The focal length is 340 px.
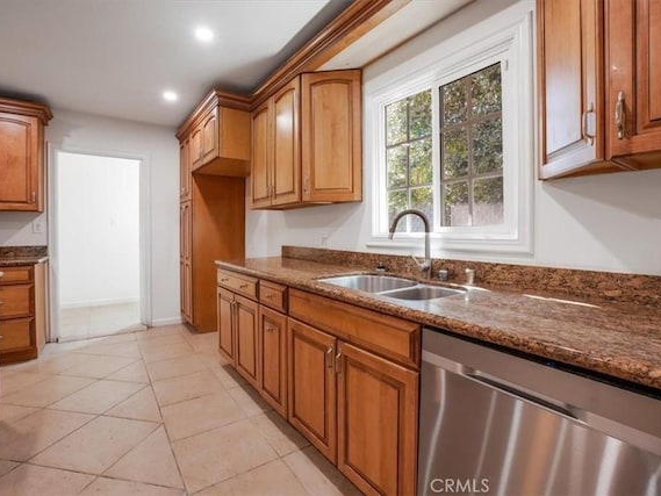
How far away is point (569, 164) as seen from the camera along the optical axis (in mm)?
1114

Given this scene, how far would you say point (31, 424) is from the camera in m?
2.13

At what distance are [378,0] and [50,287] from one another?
4.21m

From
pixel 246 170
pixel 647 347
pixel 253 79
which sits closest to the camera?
pixel 647 347

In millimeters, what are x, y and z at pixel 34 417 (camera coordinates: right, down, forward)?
(-1868, 1072, 2208)

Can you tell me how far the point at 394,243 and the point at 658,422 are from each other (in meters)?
1.60

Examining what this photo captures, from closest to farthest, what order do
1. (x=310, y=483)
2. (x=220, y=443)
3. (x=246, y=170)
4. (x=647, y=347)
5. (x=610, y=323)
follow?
(x=647, y=347)
(x=610, y=323)
(x=310, y=483)
(x=220, y=443)
(x=246, y=170)

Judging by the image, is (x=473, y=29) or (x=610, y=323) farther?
(x=473, y=29)

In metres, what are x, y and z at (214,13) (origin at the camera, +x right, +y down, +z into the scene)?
(-0.71, -1.43, 2.09)

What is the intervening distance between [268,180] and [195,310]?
1915 mm

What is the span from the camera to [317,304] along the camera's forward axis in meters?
1.64

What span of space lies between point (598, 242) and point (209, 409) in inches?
93.3

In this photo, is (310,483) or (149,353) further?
(149,353)

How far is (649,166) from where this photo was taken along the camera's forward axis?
109 cm

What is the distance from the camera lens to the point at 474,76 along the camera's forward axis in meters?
1.79

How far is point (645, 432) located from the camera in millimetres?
664

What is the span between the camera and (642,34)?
0.85 metres

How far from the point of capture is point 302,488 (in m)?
1.57

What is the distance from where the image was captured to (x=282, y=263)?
9.08ft

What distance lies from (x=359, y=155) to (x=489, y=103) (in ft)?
3.07

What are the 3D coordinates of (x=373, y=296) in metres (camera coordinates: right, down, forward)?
(0.18, 0.20, 1.37)

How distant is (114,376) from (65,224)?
12.1 ft

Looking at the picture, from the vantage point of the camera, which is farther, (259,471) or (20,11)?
(20,11)
